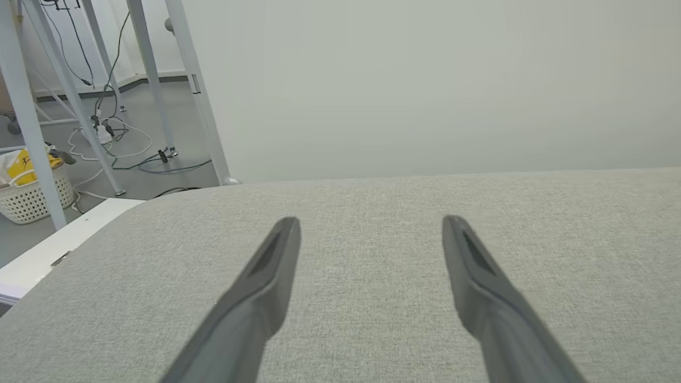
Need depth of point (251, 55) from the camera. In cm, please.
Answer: Along the camera's viewing axis, point (251, 55) is 64.3 cm out.
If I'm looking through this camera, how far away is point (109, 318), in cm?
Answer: The z-distance from the camera to point (109, 318) is 28.9 cm.
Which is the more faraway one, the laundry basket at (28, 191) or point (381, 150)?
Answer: Of the laundry basket at (28, 191) and point (381, 150), the one sitting further away is the laundry basket at (28, 191).
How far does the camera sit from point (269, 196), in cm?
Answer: The camera is separated from point (269, 196) by 44.6 cm.
